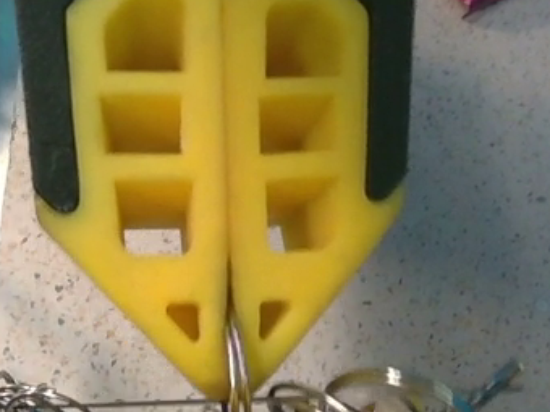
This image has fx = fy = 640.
From the camera, the spot at (366, 349) is more distant than the spot at (274, 58) by 22.1 centimetres.
Of the spot at (448, 302) and the spot at (264, 133), the one with the larger depth is the spot at (448, 302).
In camera coordinates, the spot at (219, 68) has a depth of 8.4 centimetres.
The spot at (183, 291) is at a depth of 8.7 centimetres.
The 3D distance between the spot at (448, 302) and the spot at (274, 58) comes to 26.6 centimetres.
